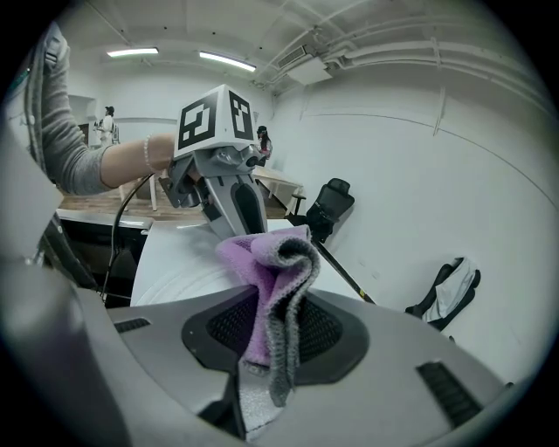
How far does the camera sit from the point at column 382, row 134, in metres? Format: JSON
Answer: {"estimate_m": 1.224}
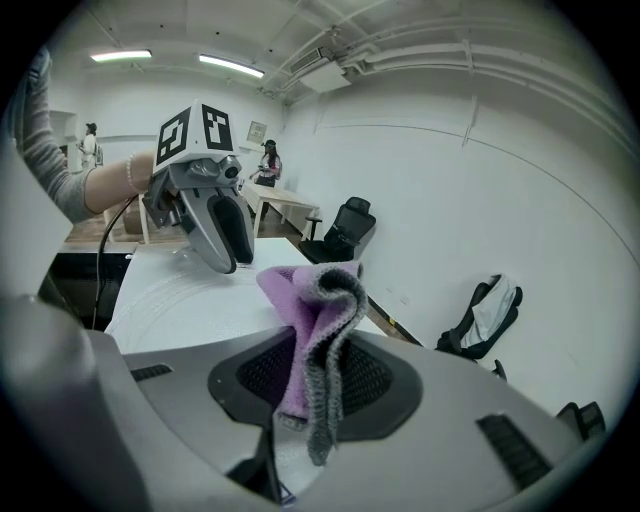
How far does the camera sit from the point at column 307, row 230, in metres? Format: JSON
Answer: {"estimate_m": 2.831}
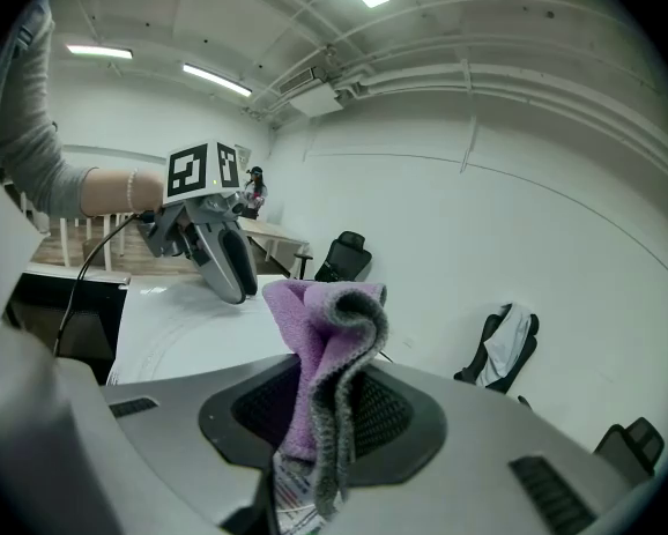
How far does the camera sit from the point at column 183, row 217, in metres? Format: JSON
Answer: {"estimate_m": 0.154}
